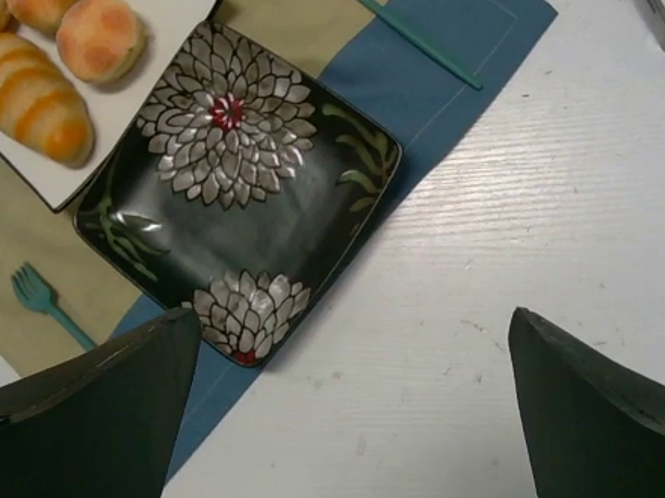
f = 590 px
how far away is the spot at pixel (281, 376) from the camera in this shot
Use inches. 17.1 inches
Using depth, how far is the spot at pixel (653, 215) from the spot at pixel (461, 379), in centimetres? 16.7 centimetres
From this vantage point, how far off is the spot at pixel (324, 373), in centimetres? 42.6 centimetres
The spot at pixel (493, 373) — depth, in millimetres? 393 millimetres
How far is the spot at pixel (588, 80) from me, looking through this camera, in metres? 0.388 metres
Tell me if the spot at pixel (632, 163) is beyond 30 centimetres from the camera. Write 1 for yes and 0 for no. 1
